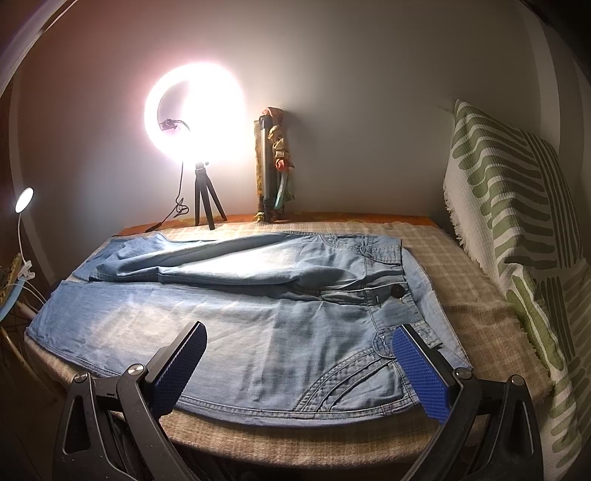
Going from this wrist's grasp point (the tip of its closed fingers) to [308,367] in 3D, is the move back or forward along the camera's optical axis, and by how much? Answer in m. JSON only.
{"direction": "forward", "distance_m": 0.123}

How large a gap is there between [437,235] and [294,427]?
582 mm

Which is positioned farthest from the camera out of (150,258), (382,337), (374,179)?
(374,179)

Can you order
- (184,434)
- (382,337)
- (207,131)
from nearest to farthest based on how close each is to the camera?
(184,434), (382,337), (207,131)

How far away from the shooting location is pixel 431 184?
0.601 metres

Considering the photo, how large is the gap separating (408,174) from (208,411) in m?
0.731

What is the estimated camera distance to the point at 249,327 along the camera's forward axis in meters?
0.313

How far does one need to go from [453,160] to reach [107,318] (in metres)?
0.915

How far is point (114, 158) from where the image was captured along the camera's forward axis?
1.890ft

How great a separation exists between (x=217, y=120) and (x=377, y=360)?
0.645m

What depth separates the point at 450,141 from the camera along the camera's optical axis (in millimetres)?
516

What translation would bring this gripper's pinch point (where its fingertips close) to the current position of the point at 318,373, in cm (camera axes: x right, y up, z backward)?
(2.7, -10.5, -11.4)

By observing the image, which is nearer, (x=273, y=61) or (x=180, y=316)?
(x=180, y=316)

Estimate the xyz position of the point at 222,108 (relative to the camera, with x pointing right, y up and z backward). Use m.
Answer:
(-0.196, 0.397, -0.492)

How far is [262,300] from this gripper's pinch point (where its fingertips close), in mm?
242

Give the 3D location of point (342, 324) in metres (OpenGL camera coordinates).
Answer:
(0.067, -0.098, -0.306)

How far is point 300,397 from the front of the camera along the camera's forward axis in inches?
8.63

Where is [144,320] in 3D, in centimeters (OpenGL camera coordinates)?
(-26.3, -11.2, -31.8)

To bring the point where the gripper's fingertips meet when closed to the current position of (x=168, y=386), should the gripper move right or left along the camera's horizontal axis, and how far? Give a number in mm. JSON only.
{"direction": "left", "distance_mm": 49}

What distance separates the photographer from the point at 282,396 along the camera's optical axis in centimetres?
22.1

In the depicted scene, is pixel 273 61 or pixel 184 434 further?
pixel 273 61

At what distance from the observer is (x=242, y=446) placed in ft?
0.555

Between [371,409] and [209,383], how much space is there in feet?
0.631

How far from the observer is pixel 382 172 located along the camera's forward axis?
1.979ft

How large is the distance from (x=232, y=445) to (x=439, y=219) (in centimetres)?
81.3

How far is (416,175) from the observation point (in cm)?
59.4

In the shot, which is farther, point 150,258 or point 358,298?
point 150,258
